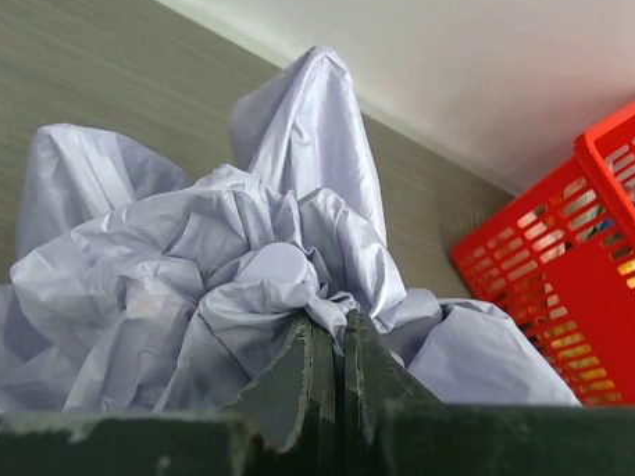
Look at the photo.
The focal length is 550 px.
| the spot at <179, 268> distance from viewpoint (mm) | 182 |
| the spot at <172, 54> or the spot at <368, 271> nearer camera | spot at <368, 271> |
| the spot at <384, 294>-the spot at <109, 3> closer to camera | spot at <384, 294> |
